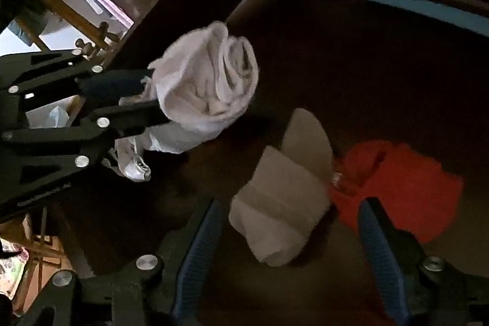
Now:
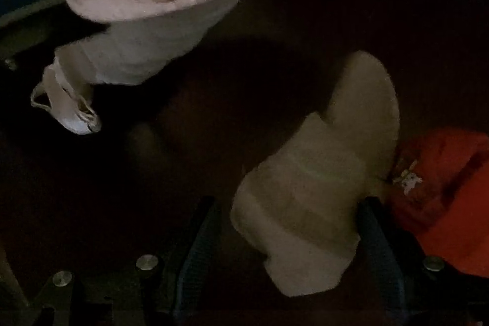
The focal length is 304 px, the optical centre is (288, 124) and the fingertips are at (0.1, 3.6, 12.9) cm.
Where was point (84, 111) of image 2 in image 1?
[141, 166]
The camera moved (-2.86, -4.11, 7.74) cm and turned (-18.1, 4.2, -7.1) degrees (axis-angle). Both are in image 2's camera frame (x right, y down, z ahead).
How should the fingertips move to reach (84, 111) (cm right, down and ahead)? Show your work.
Same point in image 1: (141, 166)
Lens distortion: too large to triangulate
Estimated depth: about 12.0 cm
Right of the camera: about -9.7 cm
Down from the camera: about -0.6 cm
From the fingertips = (right, down, depth) - fingertips = (-9.7, -0.6, 12.0) - (0.1, 3.6, 12.9) = (-9.8, -4.2, -0.9) cm
Between the fingers? no
